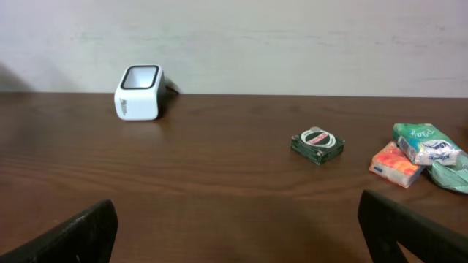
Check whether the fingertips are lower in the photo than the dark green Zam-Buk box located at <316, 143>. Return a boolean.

true

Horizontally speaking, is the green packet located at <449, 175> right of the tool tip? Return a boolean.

true

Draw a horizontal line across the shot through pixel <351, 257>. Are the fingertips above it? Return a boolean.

true

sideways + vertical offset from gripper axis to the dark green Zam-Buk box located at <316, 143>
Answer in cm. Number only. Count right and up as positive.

[13.5, -10.8]

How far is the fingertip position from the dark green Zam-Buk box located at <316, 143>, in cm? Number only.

32.2

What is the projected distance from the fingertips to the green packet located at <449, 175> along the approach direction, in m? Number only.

0.191

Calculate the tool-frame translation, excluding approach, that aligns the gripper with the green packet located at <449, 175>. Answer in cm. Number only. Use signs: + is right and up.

[29.0, -11.5]

